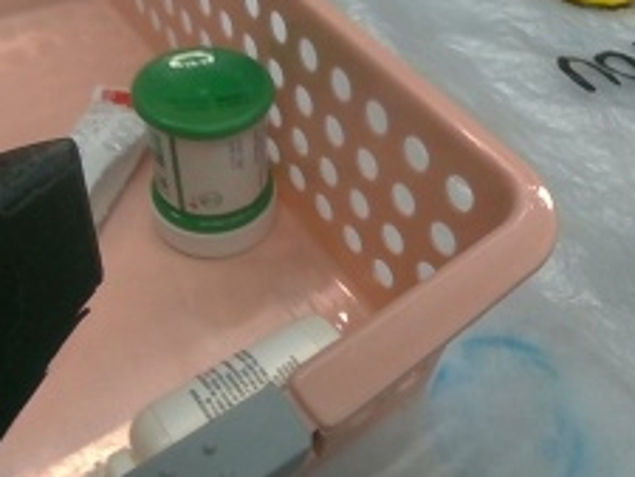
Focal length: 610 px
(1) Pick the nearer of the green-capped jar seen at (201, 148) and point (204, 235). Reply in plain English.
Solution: Going with the green-capped jar seen at (201, 148).
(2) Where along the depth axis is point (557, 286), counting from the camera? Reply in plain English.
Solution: Its depth is about 20.5 centimetres.
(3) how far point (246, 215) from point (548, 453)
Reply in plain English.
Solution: Approximately 11.3 centimetres.
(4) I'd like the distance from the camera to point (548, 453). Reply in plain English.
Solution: Approximately 17.1 centimetres.
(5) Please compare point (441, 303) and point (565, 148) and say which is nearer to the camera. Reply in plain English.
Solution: It looks like point (441, 303) is nearer.
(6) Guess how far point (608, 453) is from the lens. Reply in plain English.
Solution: Somewhere near 17.1 centimetres.
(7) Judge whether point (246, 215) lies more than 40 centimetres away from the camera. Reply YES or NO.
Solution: NO
